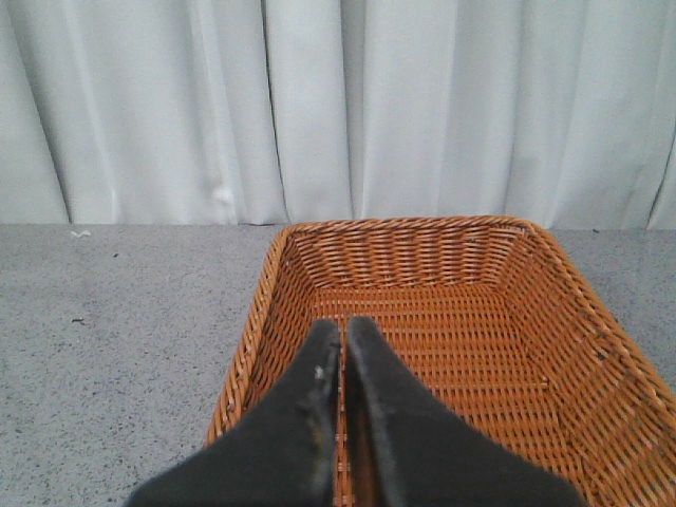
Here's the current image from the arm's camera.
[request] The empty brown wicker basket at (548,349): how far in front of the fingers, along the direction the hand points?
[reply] Around 0.224 metres
